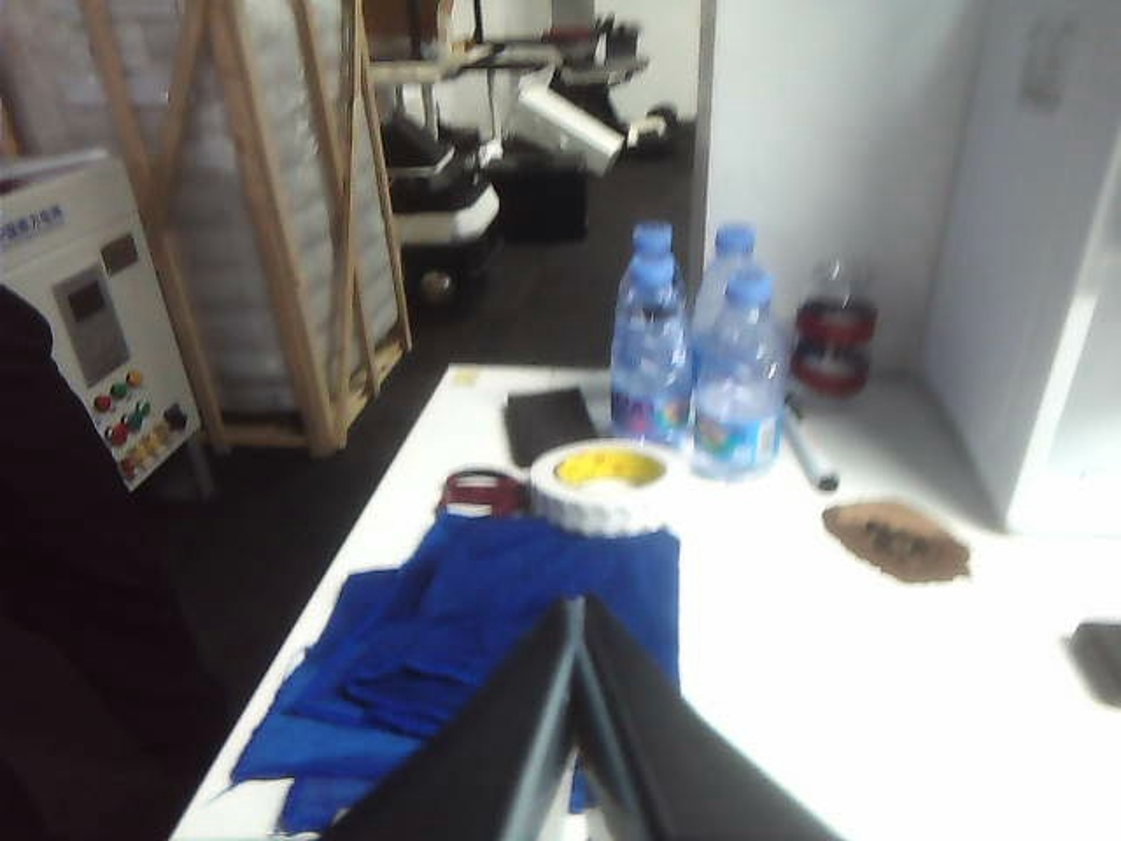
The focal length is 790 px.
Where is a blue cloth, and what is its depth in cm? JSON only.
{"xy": [475, 638], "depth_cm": 45.3}
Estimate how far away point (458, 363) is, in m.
2.263
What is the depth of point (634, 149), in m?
4.103
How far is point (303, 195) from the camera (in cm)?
175.4
